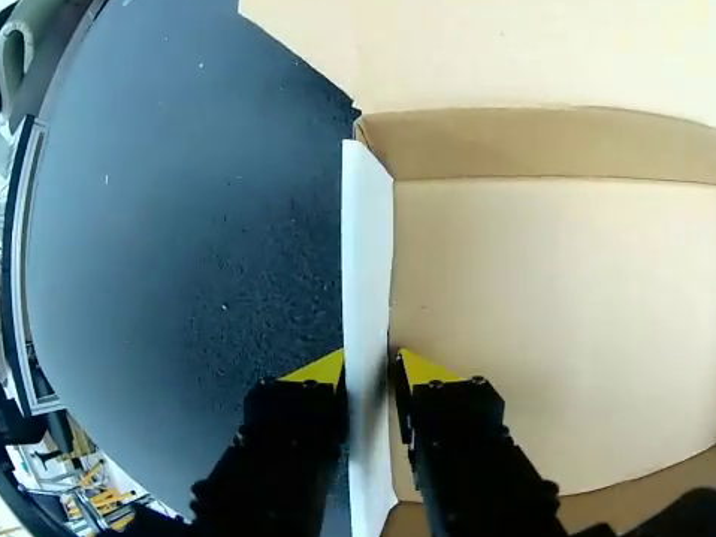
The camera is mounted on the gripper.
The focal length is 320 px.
Q: I'm wondering how far pixel [248, 144] is from pixel [199, 271]. Give it in centimeters. Use a full sentence.
A: Pixel [199, 271] and pixel [248, 144] sit about 6.3 cm from each other.
Q: How far is pixel [199, 271] from where the picture was taken, in centimeters? Use a full sentence.
A: As far as I can tell, pixel [199, 271] is 13.5 cm from the camera.
Q: Is it pixel [299, 305] or pixel [257, 415] that's farther from the camera? Use a full sentence.
A: Looking at pixel [299, 305] and pixel [257, 415], the one further back is pixel [299, 305].
Q: At what distance from the camera does pixel [520, 235] appear, in centimeters? Use a full sentence.
A: The range from the camera to pixel [520, 235] is 9.6 cm.
Q: So how far away from us is pixel [226, 319] in this picture, in centimeters? Use a full sentence.
A: The camera sees pixel [226, 319] at a depth of 13.0 cm.
